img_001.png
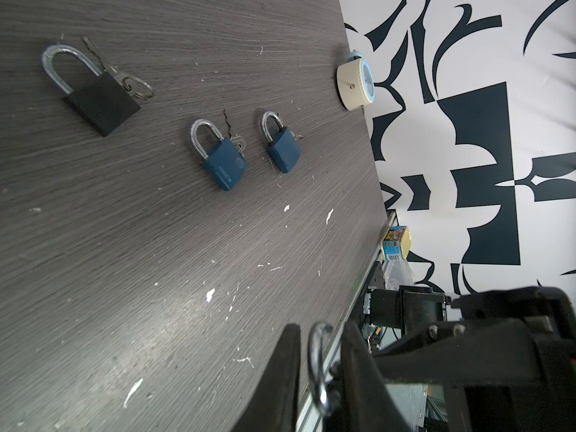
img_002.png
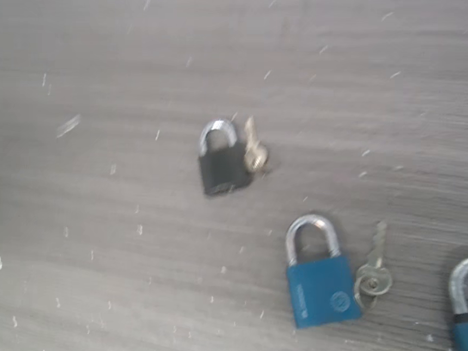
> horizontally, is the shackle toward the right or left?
right
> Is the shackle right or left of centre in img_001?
left
